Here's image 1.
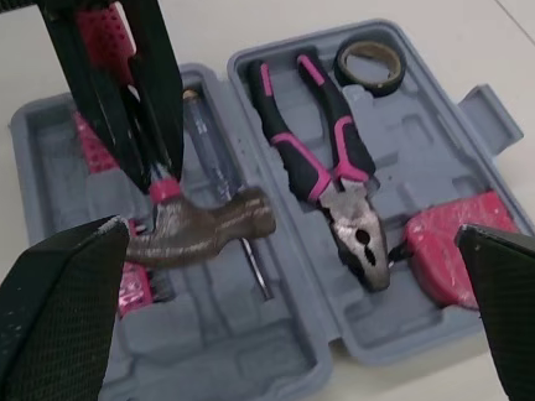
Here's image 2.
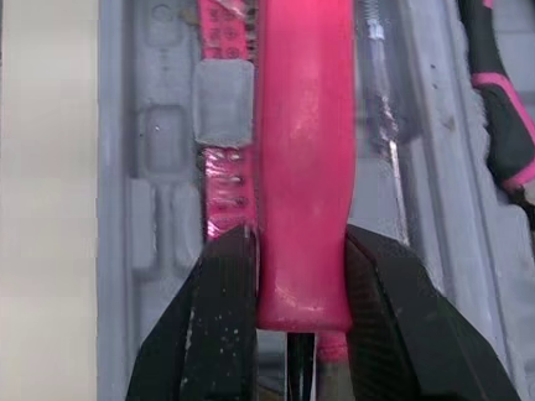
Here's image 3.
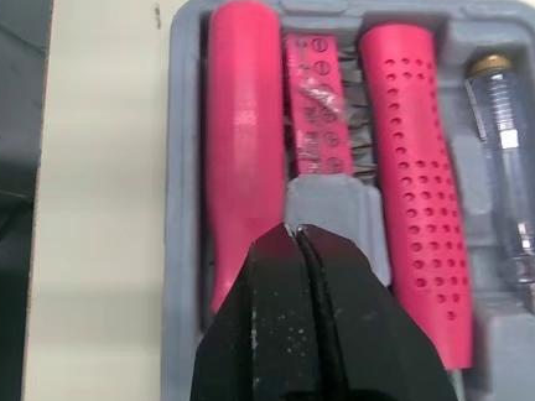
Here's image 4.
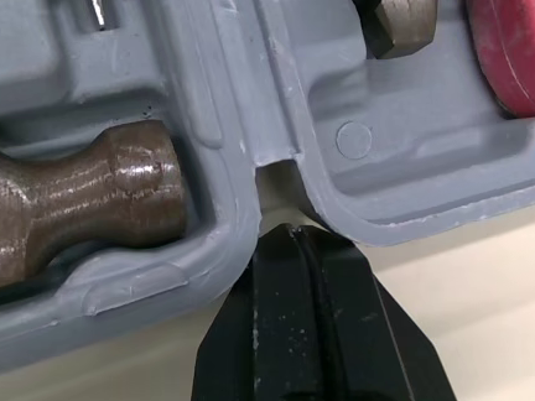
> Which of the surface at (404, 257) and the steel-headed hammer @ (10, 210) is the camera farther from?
the surface at (404, 257)
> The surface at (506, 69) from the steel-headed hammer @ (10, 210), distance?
approx. 3.8 inches
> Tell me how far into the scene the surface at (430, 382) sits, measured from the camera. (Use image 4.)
approx. 2.4 inches
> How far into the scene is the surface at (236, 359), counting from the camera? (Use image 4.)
approx. 2.6 inches
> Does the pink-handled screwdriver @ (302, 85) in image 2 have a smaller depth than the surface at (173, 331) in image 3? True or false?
true
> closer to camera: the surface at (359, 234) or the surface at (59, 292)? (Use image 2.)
the surface at (359, 234)
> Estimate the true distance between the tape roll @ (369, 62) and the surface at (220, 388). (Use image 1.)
approx. 8.4 inches
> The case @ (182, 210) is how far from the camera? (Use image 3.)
approx. 5.1 inches
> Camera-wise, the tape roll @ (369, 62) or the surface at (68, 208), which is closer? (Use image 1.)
the surface at (68, 208)
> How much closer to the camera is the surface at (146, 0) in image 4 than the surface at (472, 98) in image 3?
2.9 inches
